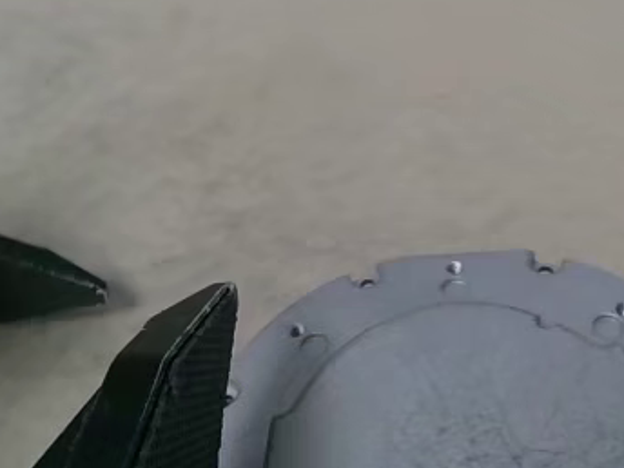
1. How far off is pixel (x=458, y=184) from whoever took this picture? A rough figure will do.
19 centimetres
2. Find the distance between pixel (x=610, y=392) and the camera. A rough figure will do.
9 centimetres
3. Which one is farther, camera-wise: pixel (x=327, y=325) or pixel (x=597, y=412)?
pixel (x=327, y=325)
4. What distance is pixel (x=135, y=269) from the camera at? A rough figure will do.
19 centimetres
